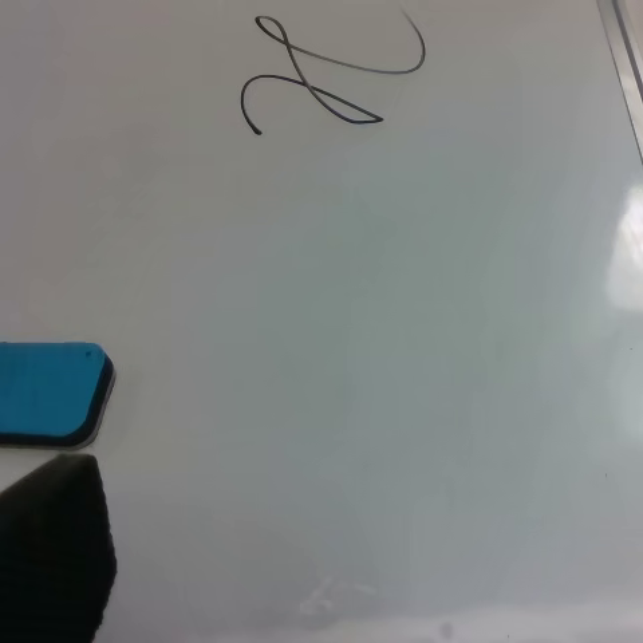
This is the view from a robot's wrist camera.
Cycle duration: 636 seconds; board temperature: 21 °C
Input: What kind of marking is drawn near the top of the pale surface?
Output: It is a dark, looping, curvy scribble made of a thin line.
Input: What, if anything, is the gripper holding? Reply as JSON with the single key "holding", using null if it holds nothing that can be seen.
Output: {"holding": null}
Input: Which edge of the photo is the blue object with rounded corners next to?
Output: The left edge
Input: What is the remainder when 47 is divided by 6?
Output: The remainder is 5, because 6 times 7 is 42 and 47 minus 42 is 5.
Input: Please report the distance between the lens and the eraser at <52, 391>. (in mm) Reply in plain English.
Output: The eraser at <52, 391> sits about 416 mm away.
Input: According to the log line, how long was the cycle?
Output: 636 seconds
